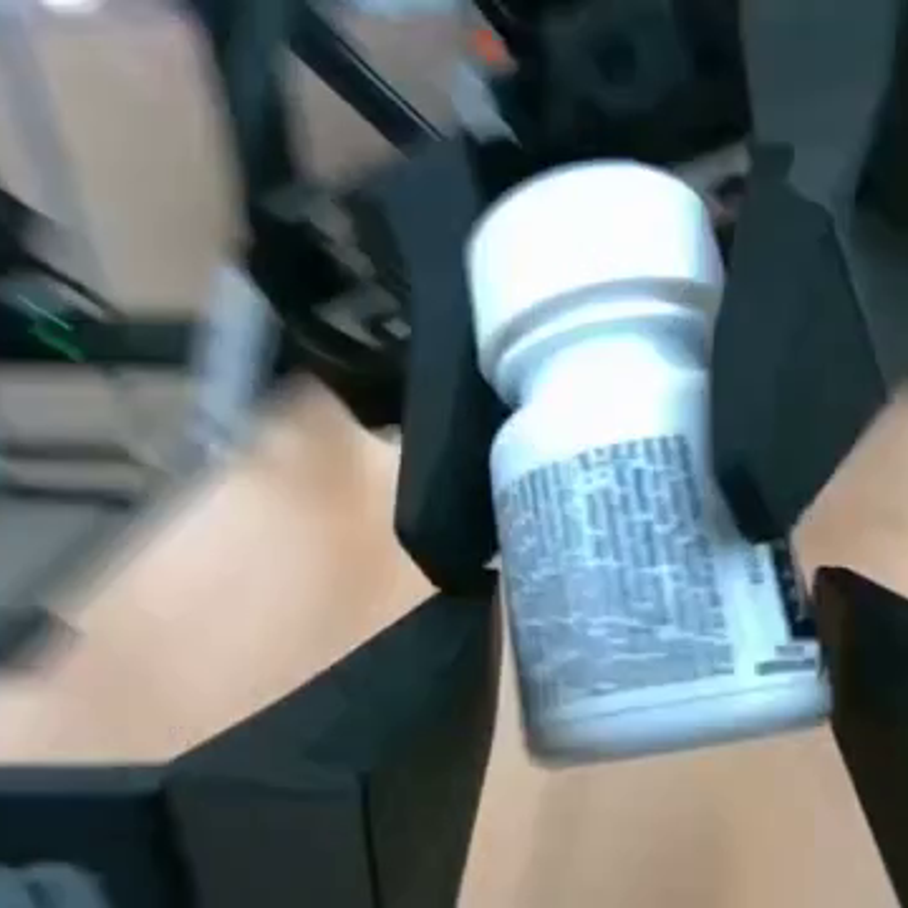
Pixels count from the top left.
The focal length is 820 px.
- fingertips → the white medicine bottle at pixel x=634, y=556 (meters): 0.028
